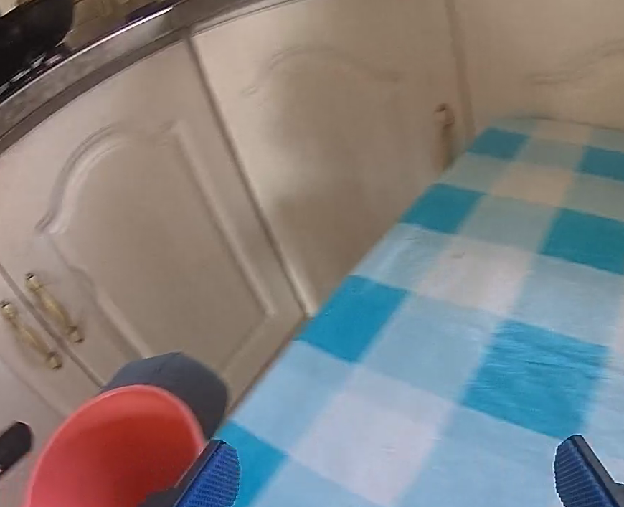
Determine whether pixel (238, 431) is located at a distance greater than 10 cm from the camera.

yes

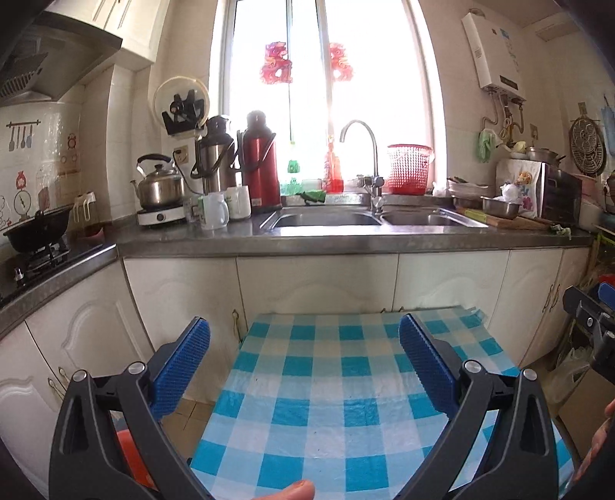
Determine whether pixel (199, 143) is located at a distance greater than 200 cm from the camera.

no

